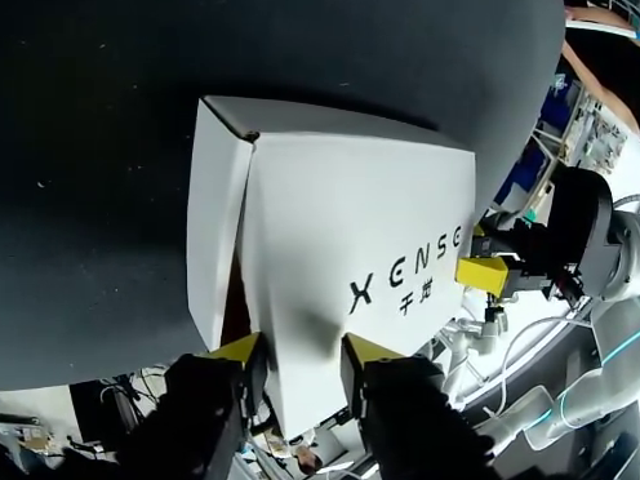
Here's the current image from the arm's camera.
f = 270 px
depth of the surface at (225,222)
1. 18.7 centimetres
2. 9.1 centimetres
2.
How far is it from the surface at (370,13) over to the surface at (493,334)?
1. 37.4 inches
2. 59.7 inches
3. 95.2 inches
2.
